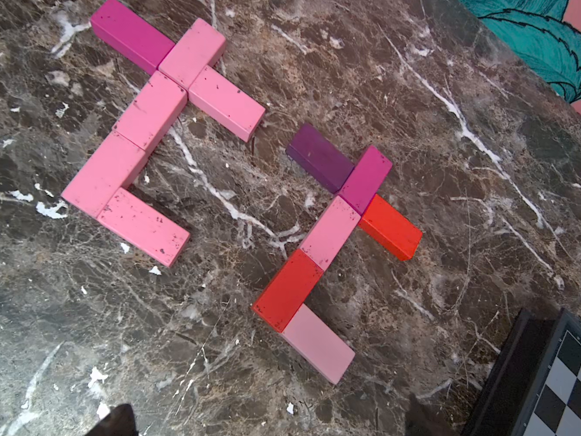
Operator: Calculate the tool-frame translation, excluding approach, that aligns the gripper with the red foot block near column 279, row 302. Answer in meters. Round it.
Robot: Right: 0.01 meters, then down: 0.05 meters.
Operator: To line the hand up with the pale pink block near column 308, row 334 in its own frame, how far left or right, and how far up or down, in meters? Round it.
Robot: Right: 0.03 meters, then down: 0.08 meters.
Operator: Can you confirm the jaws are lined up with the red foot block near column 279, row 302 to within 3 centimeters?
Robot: No.
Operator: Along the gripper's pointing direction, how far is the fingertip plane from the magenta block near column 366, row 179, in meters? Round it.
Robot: 0.21 meters.
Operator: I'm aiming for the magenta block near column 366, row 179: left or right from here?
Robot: Right.
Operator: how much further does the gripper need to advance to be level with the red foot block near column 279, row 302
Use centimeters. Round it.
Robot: 13 centimeters.
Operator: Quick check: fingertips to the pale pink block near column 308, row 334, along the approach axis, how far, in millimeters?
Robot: 122 millimeters.
